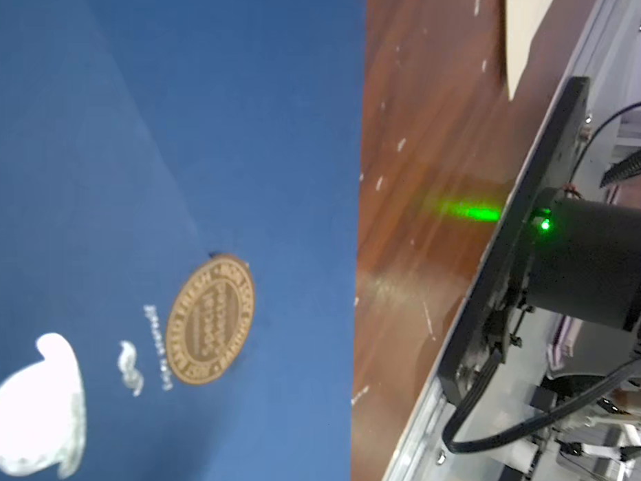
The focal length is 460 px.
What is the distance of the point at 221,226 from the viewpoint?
8.7 centimetres

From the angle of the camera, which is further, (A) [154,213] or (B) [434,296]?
(B) [434,296]

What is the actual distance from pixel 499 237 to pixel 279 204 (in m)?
0.225

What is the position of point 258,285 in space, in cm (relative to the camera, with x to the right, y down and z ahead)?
(-1.4, 1.0, 10.2)

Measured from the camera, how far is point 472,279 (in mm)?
273

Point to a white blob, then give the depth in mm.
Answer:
(34,419), 62 mm

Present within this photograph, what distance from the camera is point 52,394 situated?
63 millimetres

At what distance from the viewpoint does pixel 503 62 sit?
8.50 inches

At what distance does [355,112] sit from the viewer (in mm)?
119

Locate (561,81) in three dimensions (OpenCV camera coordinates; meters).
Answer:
(0.146, -0.090, 0.332)

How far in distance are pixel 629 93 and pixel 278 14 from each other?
0.599 m

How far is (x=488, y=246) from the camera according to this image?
286mm

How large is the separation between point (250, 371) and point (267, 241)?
0.100 feet

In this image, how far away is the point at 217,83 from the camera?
7.6 cm

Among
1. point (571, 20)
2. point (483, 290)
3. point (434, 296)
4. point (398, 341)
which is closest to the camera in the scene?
point (398, 341)

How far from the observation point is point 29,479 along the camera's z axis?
63mm

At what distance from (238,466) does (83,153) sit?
87 millimetres

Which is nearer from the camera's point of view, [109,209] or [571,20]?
[109,209]
